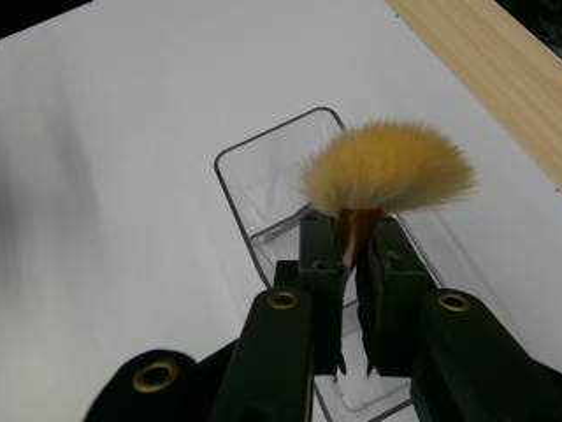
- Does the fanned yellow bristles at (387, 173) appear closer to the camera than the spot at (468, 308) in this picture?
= no
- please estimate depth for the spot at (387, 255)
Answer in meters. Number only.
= 0.082
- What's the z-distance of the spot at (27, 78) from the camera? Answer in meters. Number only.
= 0.379
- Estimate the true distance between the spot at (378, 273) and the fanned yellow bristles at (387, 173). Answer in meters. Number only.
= 0.024
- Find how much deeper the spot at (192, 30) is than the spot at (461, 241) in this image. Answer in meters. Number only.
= 0.128
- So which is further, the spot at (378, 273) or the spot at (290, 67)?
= spot at (290, 67)
